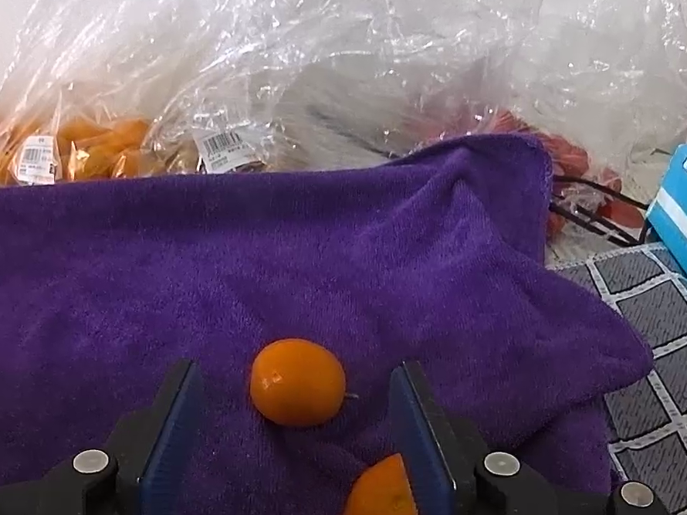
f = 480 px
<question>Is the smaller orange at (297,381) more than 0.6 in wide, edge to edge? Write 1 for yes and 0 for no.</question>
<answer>1</answer>
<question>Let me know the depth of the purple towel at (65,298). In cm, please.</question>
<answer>It's about 22.7 cm away.</answer>
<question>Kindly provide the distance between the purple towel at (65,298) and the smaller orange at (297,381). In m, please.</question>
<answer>Estimated: 0.142 m.</answer>
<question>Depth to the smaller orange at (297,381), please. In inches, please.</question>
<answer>It's 6.1 in away.</answer>
